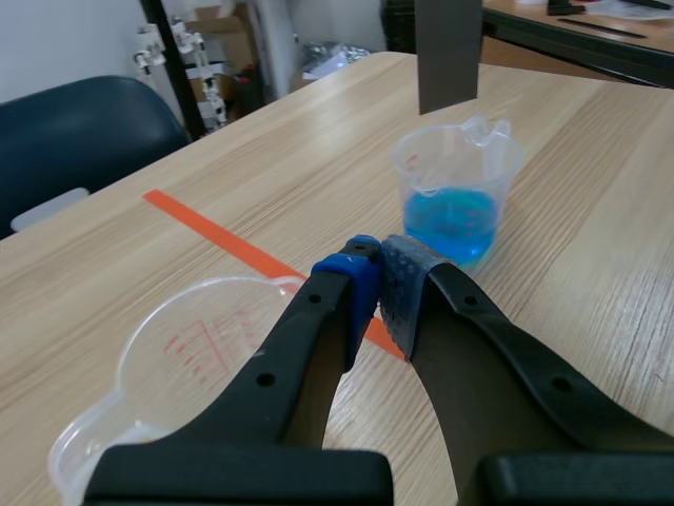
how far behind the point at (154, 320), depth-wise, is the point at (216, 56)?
2.195 metres

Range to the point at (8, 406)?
0.284 metres

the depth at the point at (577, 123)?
0.508 metres

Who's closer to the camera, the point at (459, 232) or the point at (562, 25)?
the point at (459, 232)

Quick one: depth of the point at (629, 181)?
0.409 metres

